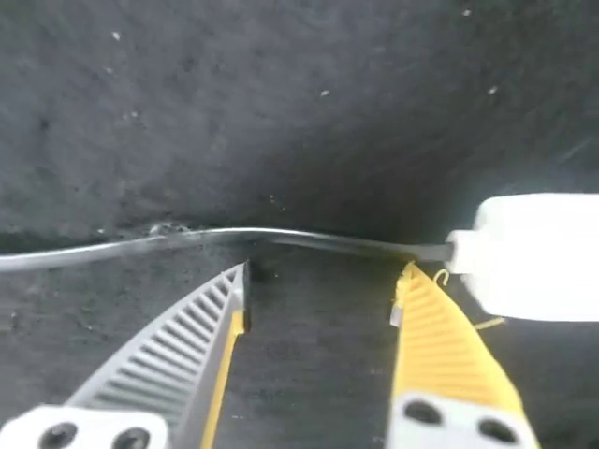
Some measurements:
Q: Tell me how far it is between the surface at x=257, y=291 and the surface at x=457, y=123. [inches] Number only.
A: 2.8
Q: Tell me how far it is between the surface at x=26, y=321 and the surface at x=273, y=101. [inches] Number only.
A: 3.9
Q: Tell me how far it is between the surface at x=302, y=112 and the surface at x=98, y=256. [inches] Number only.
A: 2.7
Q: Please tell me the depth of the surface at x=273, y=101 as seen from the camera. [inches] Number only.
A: 4.0
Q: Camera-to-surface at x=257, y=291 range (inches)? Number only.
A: 5.0
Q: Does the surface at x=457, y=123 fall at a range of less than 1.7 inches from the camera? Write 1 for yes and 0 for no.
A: 0
